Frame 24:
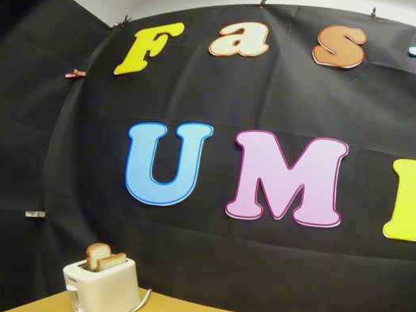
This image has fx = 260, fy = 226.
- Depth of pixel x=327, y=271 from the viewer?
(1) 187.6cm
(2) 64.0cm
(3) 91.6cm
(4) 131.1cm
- 2
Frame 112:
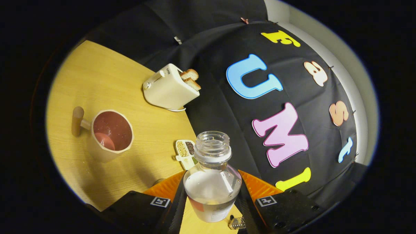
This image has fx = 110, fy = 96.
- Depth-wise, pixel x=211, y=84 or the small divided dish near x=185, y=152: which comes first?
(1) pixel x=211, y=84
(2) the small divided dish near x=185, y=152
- 2
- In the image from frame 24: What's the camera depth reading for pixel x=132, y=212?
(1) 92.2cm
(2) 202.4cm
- 1
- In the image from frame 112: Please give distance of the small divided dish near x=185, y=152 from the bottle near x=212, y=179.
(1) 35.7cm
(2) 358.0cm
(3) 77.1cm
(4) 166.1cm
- 1
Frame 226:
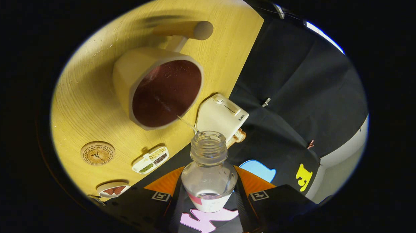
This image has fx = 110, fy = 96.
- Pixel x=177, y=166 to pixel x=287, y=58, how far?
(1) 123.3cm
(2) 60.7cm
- 1
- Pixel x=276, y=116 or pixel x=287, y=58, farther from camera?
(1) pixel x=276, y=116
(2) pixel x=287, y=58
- 1
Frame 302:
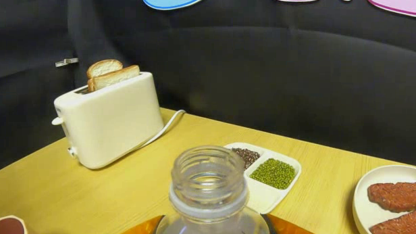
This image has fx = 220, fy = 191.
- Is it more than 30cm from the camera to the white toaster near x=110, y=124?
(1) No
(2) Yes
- 2
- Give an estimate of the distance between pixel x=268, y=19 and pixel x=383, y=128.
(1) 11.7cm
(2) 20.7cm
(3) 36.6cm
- 3
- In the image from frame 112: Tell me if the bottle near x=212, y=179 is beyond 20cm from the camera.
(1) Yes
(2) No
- 2
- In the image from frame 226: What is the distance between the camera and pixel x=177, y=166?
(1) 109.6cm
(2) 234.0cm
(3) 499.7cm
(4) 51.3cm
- 4
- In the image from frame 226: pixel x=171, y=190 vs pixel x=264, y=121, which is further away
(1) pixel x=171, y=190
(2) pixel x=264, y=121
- 2
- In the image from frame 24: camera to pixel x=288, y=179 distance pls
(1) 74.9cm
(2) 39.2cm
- 1
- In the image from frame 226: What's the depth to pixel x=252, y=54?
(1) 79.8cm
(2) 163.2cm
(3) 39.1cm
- 1
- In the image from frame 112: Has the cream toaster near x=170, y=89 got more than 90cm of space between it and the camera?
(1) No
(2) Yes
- 1
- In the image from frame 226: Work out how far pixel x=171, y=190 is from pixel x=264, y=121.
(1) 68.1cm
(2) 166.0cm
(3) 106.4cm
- 3
